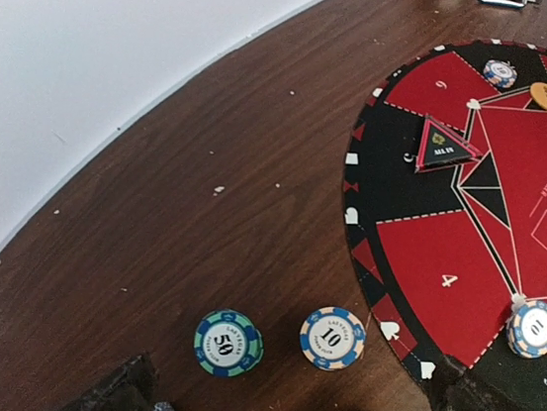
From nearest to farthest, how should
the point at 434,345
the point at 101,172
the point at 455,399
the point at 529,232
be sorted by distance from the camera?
1. the point at 455,399
2. the point at 434,345
3. the point at 529,232
4. the point at 101,172

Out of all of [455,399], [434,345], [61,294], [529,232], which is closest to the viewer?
[455,399]

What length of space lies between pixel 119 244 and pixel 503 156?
378 mm

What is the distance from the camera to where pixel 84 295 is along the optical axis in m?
0.279

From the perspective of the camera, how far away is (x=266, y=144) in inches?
12.75

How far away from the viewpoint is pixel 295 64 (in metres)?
0.382

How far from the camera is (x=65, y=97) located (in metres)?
0.335

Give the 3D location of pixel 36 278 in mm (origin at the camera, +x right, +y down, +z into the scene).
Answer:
(-265, 81, 302)

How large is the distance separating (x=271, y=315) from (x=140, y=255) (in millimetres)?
135

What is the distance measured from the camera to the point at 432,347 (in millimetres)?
199

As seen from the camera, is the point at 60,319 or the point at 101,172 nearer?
the point at 60,319

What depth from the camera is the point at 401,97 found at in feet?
1.046

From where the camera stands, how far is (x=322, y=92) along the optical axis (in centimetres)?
34.7

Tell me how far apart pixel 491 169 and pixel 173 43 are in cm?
39.8

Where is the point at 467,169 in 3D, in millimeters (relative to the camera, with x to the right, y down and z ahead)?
(172, -32, 261)

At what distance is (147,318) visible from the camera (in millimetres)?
256

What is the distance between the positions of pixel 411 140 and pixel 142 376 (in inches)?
11.28

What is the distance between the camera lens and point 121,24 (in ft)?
1.081

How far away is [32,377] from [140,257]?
178 millimetres

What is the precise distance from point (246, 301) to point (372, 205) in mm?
126

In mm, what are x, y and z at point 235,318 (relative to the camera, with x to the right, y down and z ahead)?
(-23, 68, 194)

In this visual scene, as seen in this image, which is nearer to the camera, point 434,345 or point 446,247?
point 434,345
